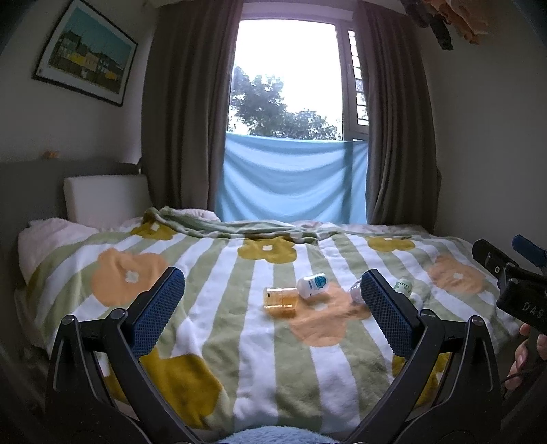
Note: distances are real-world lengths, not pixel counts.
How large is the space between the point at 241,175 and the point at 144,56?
1407 millimetres

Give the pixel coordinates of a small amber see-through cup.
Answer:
(280,300)

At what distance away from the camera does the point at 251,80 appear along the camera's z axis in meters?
1.351

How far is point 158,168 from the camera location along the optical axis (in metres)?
1.295

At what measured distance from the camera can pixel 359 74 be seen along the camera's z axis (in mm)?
1177

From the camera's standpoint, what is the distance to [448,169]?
1.014 m

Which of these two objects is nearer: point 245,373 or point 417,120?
point 245,373

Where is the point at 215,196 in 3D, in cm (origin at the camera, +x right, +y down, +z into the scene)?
(-40.4, -13.2, 138.9)

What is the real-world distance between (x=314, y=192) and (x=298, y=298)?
107.9 centimetres

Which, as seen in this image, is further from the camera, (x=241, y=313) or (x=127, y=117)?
(x=127, y=117)

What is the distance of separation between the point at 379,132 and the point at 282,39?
1.069 m

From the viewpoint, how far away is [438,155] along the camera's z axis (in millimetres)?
1094

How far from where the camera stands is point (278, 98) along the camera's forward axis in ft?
4.540

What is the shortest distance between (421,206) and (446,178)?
0.292m

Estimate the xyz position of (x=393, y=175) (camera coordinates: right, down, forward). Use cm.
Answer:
(80.2, -27.1, 125.1)

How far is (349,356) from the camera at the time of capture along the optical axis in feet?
1.184

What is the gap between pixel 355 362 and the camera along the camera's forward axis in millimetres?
341
